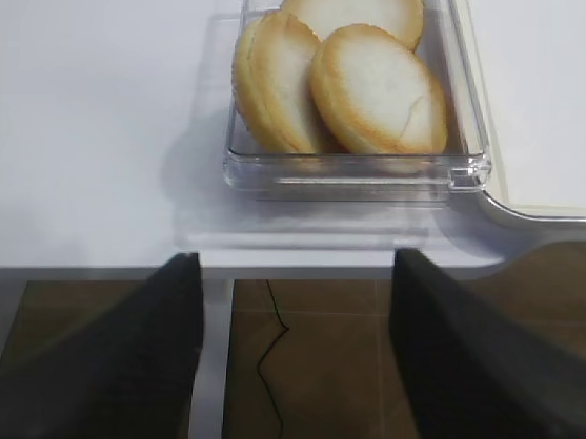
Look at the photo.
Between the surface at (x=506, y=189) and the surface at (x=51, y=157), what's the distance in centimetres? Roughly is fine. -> 29
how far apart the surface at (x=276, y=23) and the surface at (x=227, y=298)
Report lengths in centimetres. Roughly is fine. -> 85
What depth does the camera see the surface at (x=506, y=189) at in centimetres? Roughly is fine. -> 31
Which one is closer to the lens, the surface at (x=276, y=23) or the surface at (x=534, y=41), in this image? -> surface at (x=276, y=23)
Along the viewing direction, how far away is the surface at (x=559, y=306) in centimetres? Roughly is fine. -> 108
